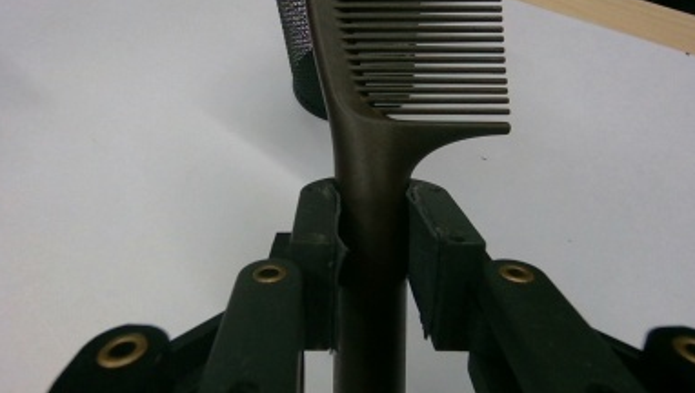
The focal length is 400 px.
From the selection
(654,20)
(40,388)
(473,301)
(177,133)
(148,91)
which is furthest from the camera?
(654,20)

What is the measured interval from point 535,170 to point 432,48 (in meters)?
0.16

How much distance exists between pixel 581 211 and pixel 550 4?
0.23m

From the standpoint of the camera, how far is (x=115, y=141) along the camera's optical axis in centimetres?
25.6

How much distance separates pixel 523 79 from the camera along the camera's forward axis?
26.7 centimetres

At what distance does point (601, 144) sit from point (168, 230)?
25.5cm

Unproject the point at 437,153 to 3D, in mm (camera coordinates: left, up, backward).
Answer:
(-54, 26, -238)

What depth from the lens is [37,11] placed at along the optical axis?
345mm

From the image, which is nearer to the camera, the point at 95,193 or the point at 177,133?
the point at 95,193

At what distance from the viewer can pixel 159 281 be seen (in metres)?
0.20

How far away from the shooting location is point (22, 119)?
272 mm

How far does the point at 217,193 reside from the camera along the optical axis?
230 millimetres

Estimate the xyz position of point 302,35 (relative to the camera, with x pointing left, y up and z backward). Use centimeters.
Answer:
(2.4, 8.6, -21.0)

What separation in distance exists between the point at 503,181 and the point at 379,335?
16.2cm

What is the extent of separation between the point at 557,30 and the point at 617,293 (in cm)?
20.0

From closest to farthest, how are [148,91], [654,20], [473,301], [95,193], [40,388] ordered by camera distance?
1. [473,301]
2. [40,388]
3. [95,193]
4. [148,91]
5. [654,20]

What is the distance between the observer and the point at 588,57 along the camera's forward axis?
27.5 cm

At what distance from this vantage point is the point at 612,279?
19.3 cm

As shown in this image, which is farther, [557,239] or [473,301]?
[557,239]

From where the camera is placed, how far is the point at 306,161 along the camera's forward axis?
0.24 m

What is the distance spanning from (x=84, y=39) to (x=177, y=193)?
0.648 ft

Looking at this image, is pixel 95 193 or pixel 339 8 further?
pixel 95 193

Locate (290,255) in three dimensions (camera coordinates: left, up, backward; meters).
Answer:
(0.011, -0.011, -0.074)
